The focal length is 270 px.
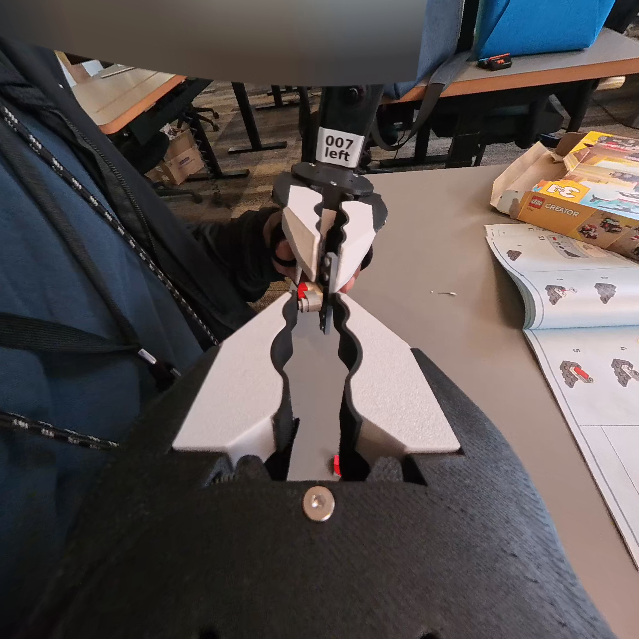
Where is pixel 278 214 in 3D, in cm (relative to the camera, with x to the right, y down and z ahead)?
(-4.2, -10.6, 26.9)

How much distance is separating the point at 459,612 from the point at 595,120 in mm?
3036

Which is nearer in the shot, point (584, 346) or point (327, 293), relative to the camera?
point (327, 293)

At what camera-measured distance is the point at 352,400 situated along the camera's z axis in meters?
0.08

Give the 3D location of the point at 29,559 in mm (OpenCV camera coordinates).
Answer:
(-139, 115, 128)

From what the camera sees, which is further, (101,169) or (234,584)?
(101,169)

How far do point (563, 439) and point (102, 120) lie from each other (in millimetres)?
1593

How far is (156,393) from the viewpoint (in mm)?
213

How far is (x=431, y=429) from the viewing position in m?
0.07

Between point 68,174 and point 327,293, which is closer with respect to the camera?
point 327,293

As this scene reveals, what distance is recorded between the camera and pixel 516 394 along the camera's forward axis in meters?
0.26

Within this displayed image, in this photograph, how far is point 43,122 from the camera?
17.7 centimetres

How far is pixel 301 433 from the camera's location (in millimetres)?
270

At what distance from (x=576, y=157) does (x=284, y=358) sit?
0.52 meters

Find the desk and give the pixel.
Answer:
[432, 242]

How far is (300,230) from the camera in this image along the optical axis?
0.16 metres

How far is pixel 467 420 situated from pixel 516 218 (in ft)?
1.45

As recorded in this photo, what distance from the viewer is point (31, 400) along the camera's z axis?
132 millimetres
